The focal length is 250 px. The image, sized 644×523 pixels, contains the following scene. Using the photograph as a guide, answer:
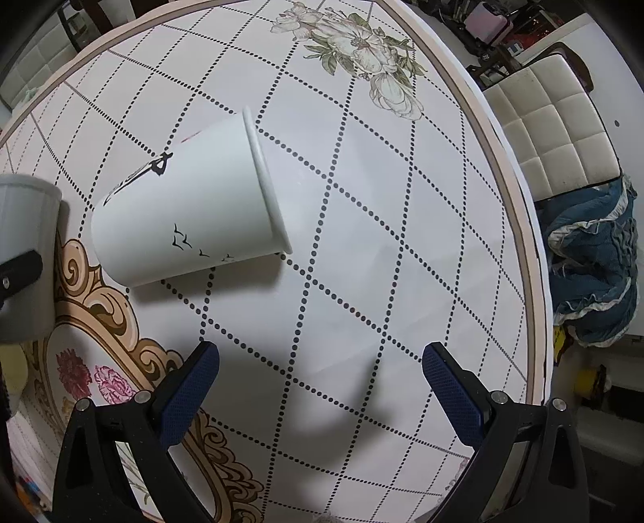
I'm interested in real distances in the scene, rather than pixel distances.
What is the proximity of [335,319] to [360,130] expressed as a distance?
13.3cm

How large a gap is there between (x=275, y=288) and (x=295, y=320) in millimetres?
23

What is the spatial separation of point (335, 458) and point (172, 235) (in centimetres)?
18.4

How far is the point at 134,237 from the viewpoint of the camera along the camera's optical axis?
78 millimetres

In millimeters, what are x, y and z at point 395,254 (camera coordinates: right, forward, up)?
(50, 161, 13)

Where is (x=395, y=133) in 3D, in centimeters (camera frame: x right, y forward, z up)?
(5.8, 16.3, 10.8)

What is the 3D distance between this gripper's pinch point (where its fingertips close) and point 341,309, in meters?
0.030

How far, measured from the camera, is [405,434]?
0.164 metres

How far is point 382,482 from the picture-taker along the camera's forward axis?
0.161 meters

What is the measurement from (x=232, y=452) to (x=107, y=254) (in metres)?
0.151

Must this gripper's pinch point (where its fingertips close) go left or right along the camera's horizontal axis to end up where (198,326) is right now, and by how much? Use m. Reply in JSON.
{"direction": "left", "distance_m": 0.074}

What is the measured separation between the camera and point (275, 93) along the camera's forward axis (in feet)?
0.471

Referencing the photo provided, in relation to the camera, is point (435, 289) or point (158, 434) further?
point (435, 289)

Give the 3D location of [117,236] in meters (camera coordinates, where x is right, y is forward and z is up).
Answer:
(-0.084, 0.077, 0.015)

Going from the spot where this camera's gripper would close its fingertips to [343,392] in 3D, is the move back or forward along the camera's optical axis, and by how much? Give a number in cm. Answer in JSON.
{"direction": "forward", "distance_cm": 2.3}

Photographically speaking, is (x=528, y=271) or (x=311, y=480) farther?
(x=528, y=271)

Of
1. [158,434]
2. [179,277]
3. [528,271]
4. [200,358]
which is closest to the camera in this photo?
[158,434]

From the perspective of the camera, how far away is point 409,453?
0.544ft

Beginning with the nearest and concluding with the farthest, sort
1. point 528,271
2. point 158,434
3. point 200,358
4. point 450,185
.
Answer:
point 158,434 → point 200,358 → point 450,185 → point 528,271

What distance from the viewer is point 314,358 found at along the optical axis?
0.488ft

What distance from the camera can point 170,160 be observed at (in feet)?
0.246

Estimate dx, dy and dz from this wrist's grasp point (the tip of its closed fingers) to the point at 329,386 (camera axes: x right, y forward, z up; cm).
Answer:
(0.5, 2.1, -3.7)

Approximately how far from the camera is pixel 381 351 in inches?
6.24

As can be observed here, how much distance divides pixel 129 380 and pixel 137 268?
0.317 feet

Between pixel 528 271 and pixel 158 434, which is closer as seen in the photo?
pixel 158 434

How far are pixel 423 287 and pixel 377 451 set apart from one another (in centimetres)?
13.7

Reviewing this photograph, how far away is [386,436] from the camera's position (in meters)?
0.160
